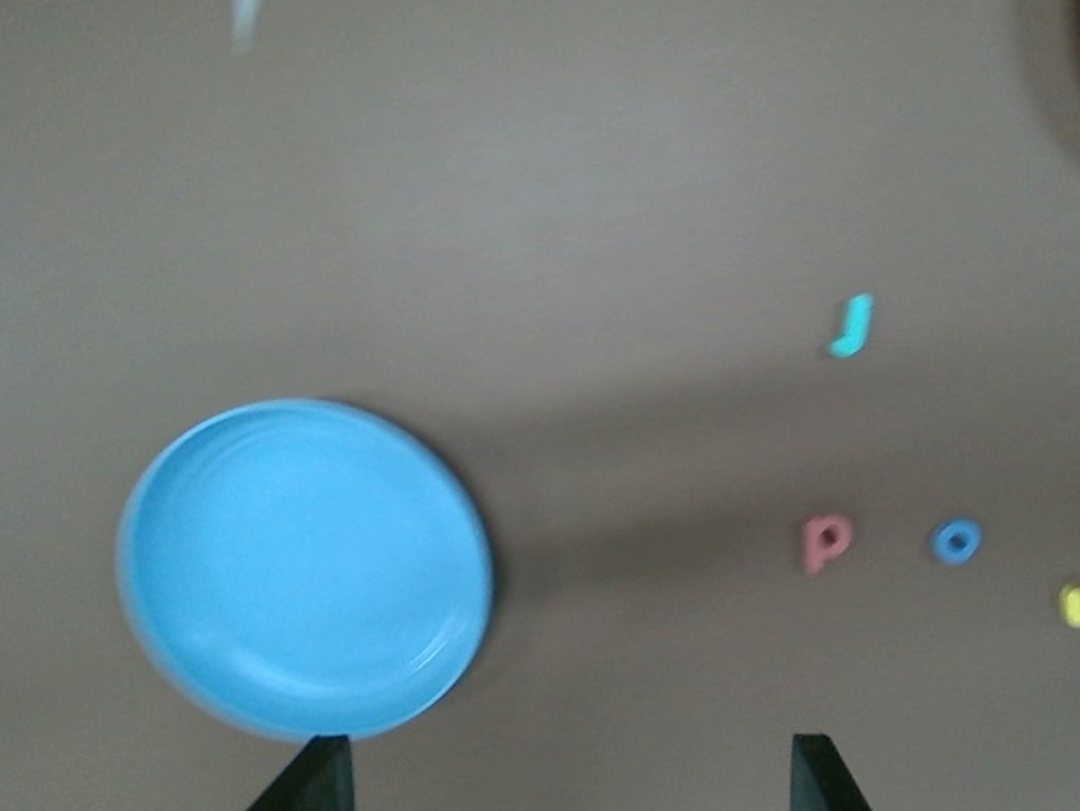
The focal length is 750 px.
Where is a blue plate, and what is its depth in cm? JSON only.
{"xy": [304, 556], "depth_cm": 41.9}
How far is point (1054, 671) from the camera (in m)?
0.459
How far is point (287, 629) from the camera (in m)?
0.428
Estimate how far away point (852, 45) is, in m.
0.371
